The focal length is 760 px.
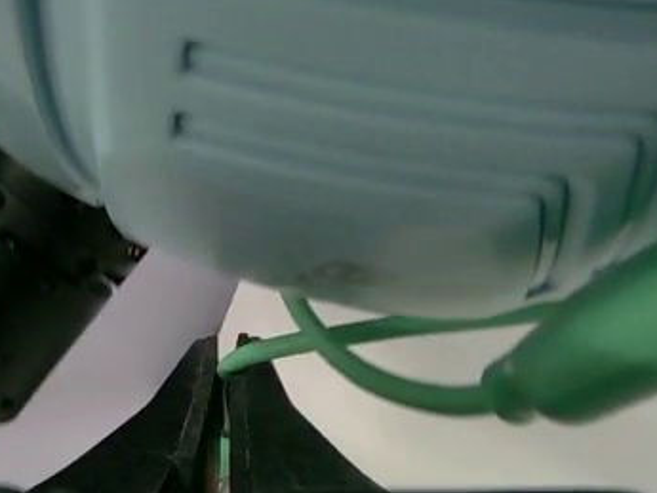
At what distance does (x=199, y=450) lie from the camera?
0.290 ft

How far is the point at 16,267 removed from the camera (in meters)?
0.185

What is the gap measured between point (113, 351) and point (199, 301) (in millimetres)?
94

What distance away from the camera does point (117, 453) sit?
3.40 inches

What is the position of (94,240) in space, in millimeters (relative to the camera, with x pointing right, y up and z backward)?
(-61, 1, -192)

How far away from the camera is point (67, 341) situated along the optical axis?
205 millimetres

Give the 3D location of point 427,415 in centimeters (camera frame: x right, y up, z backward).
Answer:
(5.2, -9.0, -40.4)

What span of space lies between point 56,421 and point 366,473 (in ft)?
1.244

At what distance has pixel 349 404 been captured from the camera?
18.51 inches

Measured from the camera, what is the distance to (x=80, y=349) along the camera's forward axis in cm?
68.4

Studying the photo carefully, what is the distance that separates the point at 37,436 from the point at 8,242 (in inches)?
22.24

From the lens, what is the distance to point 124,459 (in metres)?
0.085

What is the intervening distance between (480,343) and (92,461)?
32.3 centimetres

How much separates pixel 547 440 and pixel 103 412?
0.491 m

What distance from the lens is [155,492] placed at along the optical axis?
0.243 ft

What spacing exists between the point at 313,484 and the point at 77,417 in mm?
676

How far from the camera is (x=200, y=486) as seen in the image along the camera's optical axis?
8.0 centimetres

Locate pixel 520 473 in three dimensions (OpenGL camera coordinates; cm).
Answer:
(8.5, -10.1, -34.0)
